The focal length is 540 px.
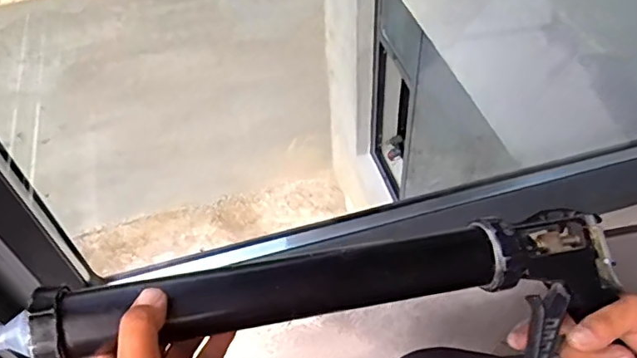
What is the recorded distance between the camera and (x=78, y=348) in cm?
38.3

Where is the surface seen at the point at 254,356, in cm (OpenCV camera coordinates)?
(-8.7, 24.2, 72.4)

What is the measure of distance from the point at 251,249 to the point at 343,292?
0.255 m

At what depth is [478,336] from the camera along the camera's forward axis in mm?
917

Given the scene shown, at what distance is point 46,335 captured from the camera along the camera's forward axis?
1.220ft

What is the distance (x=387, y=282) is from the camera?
1.467ft

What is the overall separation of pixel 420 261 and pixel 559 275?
0.129m

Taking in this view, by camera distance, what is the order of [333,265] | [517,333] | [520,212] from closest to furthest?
[333,265], [517,333], [520,212]

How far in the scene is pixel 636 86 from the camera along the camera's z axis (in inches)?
56.58

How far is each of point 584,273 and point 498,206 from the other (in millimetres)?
232

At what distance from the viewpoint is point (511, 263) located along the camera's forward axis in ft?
1.480

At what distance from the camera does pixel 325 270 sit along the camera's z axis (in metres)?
0.436

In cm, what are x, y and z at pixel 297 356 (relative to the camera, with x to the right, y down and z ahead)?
(-3.0, 24.7, 74.4)

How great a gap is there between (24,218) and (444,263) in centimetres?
38.8

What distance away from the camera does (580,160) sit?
2.471ft

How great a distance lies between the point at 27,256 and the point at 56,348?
177mm

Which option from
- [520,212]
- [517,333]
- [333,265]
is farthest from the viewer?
[520,212]

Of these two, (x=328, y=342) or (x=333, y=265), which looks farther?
(x=328, y=342)

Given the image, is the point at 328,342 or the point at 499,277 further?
the point at 328,342

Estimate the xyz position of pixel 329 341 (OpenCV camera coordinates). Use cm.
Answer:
(1.5, 22.6, 74.3)

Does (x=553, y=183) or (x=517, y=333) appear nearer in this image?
(x=517, y=333)

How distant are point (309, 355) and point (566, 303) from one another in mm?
379

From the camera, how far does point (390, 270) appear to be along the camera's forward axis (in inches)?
17.59
